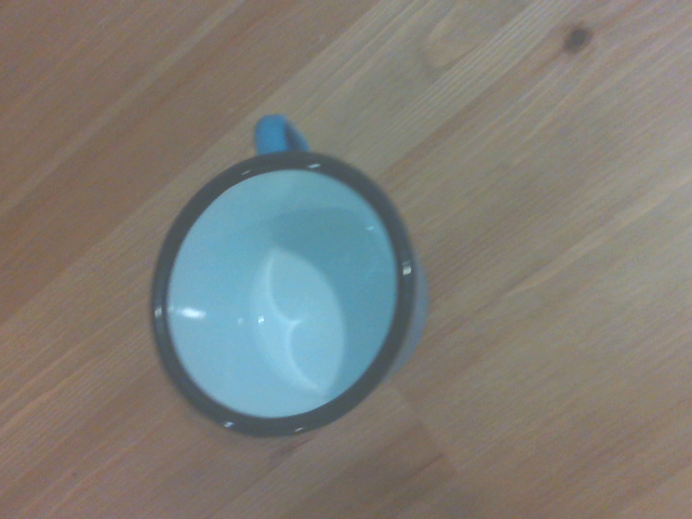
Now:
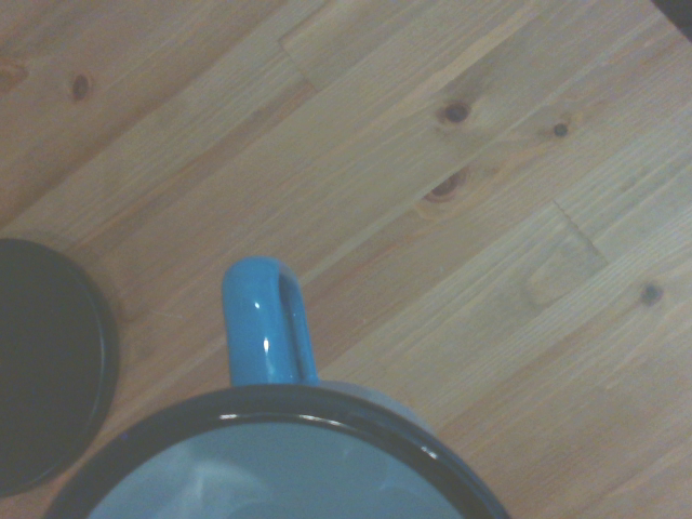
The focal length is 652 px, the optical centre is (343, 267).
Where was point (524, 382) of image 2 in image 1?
[415, 163]
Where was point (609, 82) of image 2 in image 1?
out of view
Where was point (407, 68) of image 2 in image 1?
out of view
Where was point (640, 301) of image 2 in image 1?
[563, 49]
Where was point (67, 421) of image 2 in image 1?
out of view
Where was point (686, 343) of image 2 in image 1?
[618, 98]
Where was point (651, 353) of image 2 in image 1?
[572, 114]
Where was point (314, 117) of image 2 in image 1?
out of view
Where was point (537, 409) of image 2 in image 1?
[429, 194]
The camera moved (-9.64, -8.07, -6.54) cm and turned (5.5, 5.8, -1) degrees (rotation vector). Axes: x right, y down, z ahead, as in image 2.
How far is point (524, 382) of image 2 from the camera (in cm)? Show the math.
In image 1: (415, 163)
Lens distortion: small
With the camera's turn undone = (415, 163) rotated by (-5.5, -5.8, 1) degrees = (349, 228)
Disparity in x = 349 - 524 = -175 px
Pixels from centre = 349 - 343 = 6 px
Depth = (focal length × move right - pixels from centre × move ahead) / disparity = (652 × (-9.64) - 6 × (-6.54)) / (-175) = (-6285.28 - (-39.24)) / (-175) = -6246.04 / (-175) = 35.7 cm
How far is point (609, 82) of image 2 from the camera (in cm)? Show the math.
In image 1: out of view, so can't triangulate
Depth by eye ≈ 38.0 cm
